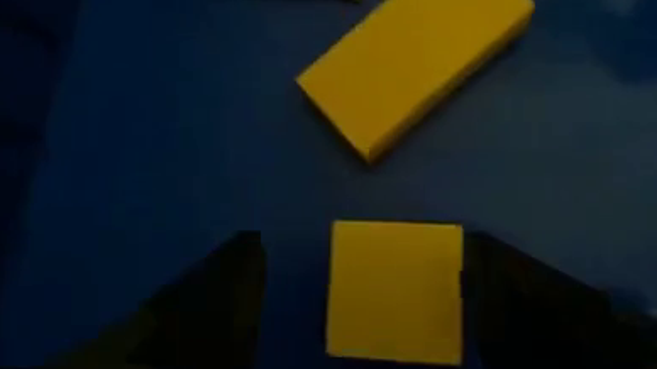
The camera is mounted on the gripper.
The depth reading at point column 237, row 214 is 0.161 m.
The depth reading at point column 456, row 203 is 0.153 m.
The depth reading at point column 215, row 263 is 0.088 m.
